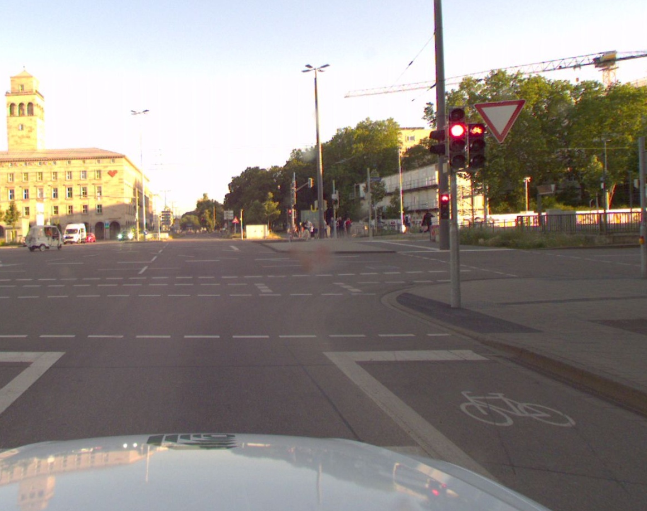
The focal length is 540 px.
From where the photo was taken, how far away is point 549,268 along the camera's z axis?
18.4 m

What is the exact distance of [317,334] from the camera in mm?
8078

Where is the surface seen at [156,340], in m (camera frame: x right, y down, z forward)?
(-2.33, 1.17, 7.19)

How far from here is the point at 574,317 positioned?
9967mm

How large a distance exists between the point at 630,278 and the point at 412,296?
6.20 meters

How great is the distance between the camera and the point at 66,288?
12654mm

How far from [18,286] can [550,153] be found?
7838 cm

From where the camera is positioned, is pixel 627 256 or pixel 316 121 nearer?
pixel 627 256

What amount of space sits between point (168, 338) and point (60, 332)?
170 centimetres

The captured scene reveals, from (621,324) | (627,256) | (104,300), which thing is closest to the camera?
(621,324)

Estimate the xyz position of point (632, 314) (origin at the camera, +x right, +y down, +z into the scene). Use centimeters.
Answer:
(464, 88, 1021)

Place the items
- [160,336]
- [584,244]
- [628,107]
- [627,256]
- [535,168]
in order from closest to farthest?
[160,336] → [627,256] → [584,244] → [628,107] → [535,168]

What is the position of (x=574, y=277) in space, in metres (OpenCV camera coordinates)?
(6.13, 0.52, 16.25)

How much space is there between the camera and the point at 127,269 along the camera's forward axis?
1809 cm

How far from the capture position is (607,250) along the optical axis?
25.1m

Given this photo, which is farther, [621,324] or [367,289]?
[367,289]

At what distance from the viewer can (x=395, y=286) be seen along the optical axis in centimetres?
1438

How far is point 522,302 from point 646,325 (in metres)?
2.30

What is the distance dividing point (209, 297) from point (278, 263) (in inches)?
358

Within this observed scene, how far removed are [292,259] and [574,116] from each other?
229 ft

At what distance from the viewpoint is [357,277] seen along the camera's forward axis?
52.7 feet

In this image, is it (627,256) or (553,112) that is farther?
(553,112)

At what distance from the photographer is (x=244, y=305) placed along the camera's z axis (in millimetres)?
10601
